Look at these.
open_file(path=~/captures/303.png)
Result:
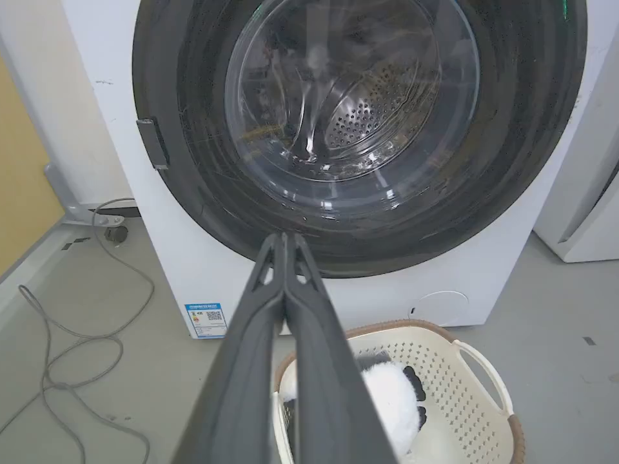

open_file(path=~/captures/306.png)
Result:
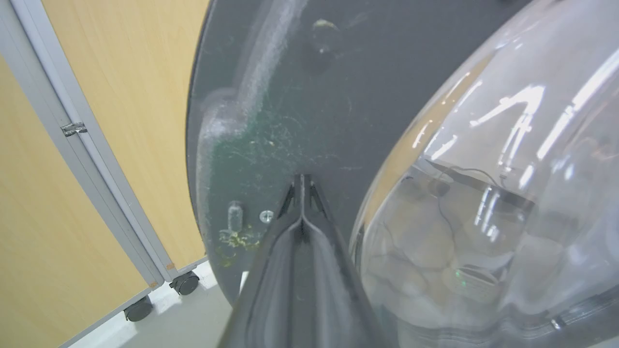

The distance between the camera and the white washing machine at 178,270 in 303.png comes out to 20.7 inches.
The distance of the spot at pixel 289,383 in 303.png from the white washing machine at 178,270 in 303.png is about 10.1 inches.
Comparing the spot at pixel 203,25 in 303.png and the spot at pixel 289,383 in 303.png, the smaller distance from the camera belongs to the spot at pixel 203,25 in 303.png.
